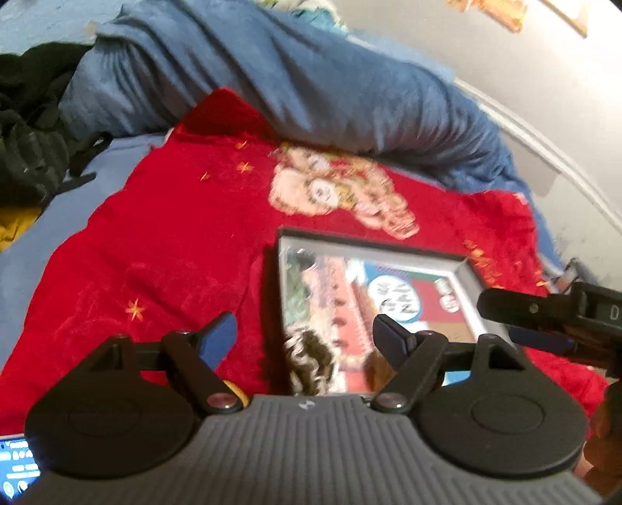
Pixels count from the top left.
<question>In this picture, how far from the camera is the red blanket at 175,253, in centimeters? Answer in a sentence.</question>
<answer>The distance between the lens and the red blanket at 175,253 is 29.3 cm.</answer>
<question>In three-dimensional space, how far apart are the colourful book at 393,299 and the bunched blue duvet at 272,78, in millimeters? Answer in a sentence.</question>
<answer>The direct distance between the colourful book at 393,299 and the bunched blue duvet at 272,78 works out to 460 mm.</answer>
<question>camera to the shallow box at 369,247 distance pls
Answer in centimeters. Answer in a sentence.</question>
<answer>The shallow box at 369,247 lies at roughly 38.6 cm from the camera.</answer>
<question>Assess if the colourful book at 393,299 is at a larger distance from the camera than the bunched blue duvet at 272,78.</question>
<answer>Nope.</answer>
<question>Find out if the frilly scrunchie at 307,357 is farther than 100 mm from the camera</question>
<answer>Yep.</answer>
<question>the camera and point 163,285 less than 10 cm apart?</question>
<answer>Nope.</answer>
